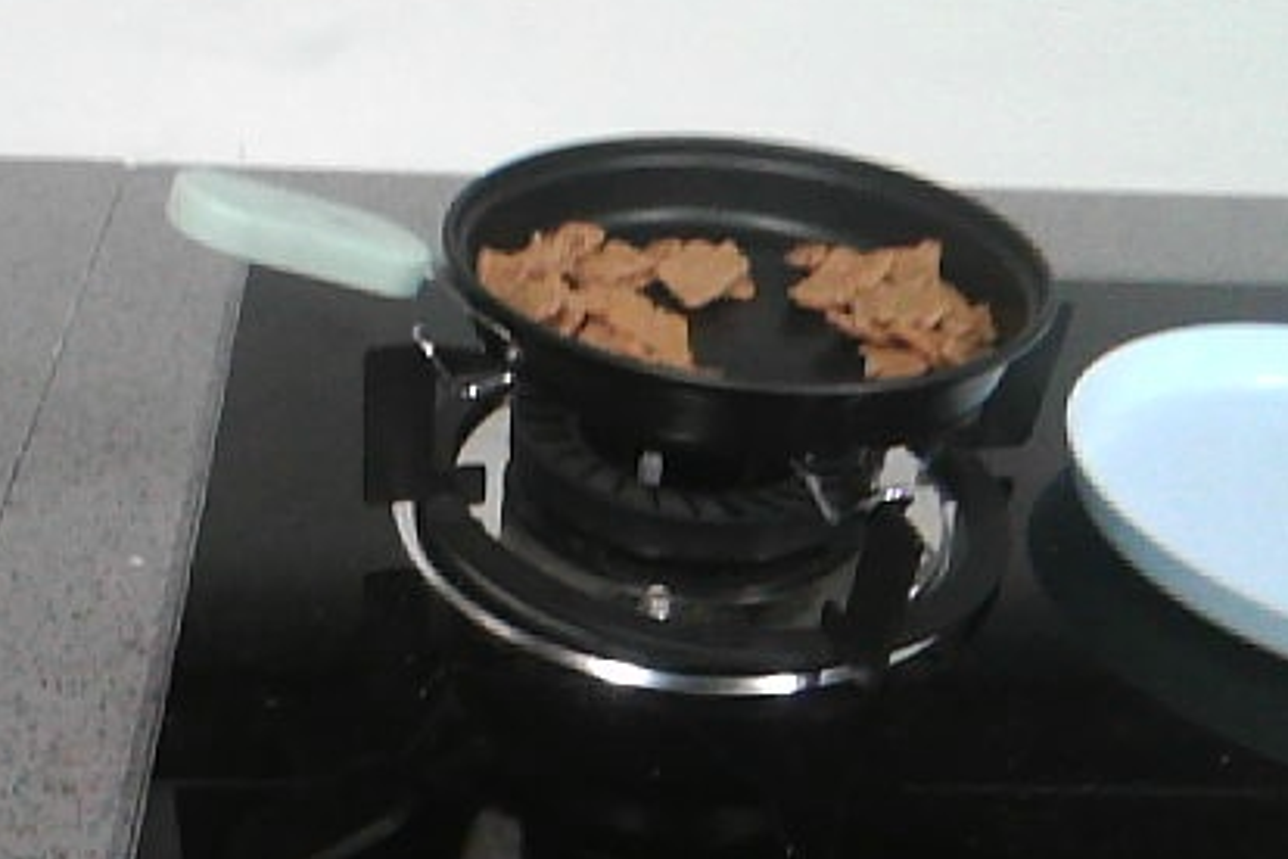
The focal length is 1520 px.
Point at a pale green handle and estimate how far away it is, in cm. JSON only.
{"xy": [297, 231], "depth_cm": 35.2}
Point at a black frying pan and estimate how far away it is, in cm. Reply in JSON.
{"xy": [748, 328], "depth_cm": 42.4}
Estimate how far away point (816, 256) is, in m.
0.459
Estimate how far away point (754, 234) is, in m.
0.475
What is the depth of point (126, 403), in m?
0.519
